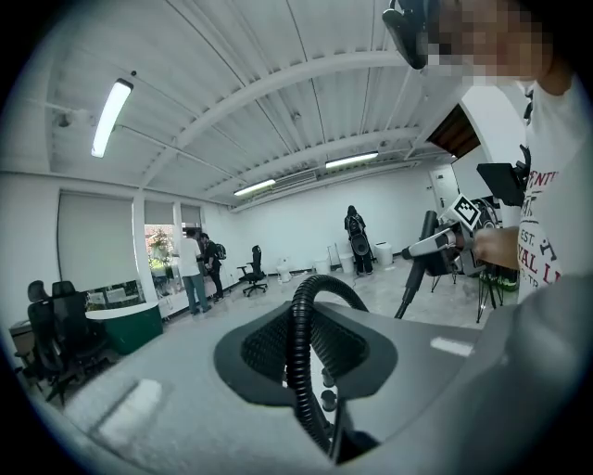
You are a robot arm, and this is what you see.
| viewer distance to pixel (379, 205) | 362 centimetres |
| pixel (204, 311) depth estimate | 236 centimetres |
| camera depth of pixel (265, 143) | 219 centimetres |
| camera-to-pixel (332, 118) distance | 181 centimetres |
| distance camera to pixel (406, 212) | 342 centimetres |
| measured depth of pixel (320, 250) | 410 centimetres |
